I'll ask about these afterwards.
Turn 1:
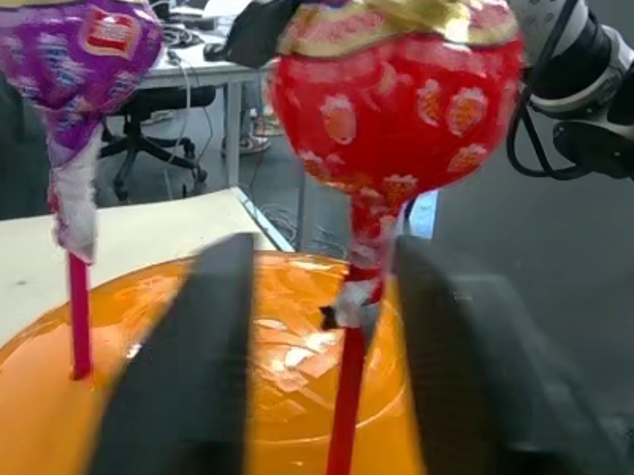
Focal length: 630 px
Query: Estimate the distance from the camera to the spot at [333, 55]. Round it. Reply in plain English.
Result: The spot at [333, 55] lies at roughly 4 inches from the camera.
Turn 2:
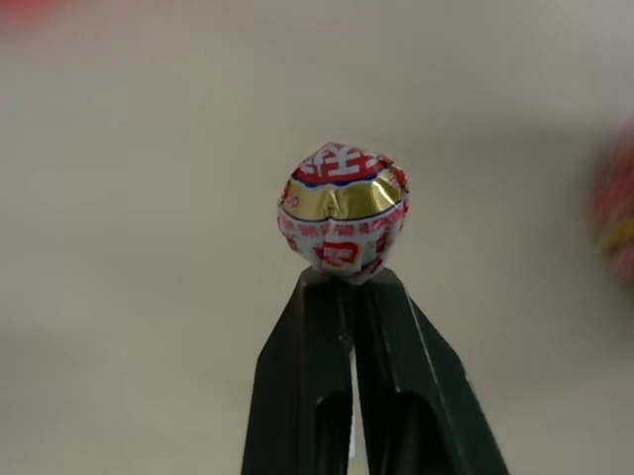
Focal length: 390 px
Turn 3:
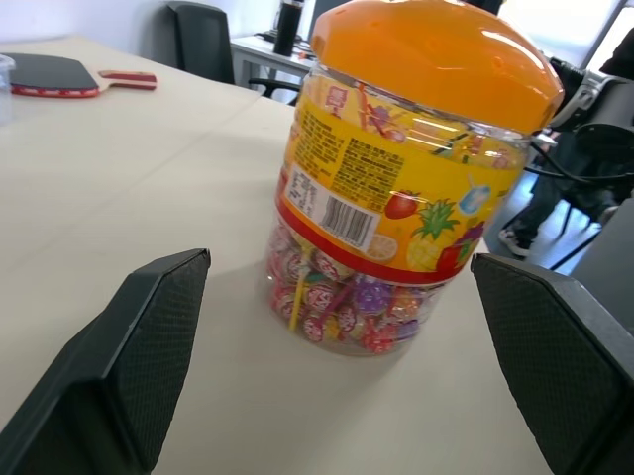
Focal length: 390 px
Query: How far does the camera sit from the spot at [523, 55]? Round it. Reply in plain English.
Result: Measured from the camera, the spot at [523, 55] is 6 inches away.
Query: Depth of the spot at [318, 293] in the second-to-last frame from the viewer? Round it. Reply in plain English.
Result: The distance between the camera and the spot at [318, 293] in the second-to-last frame comes out to 3 inches.
